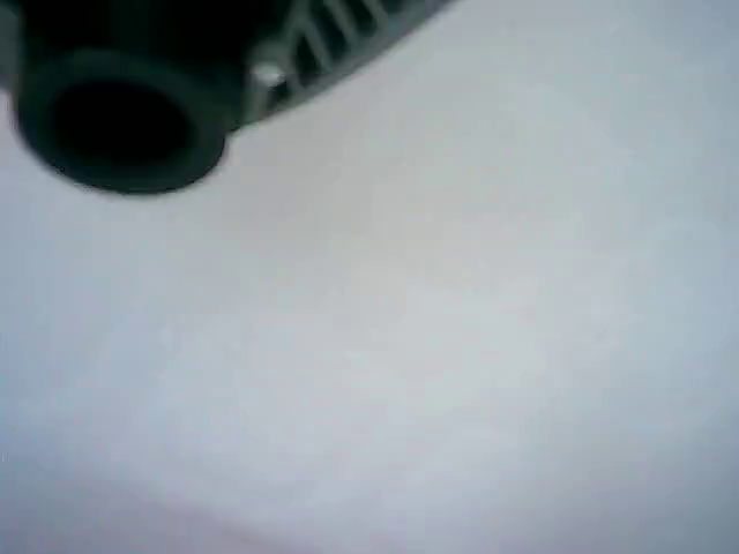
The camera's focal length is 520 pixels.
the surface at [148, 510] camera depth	198 millimetres.
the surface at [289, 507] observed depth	194 millimetres.
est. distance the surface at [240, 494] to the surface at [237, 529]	12 millimetres.
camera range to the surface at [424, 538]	183 millimetres.
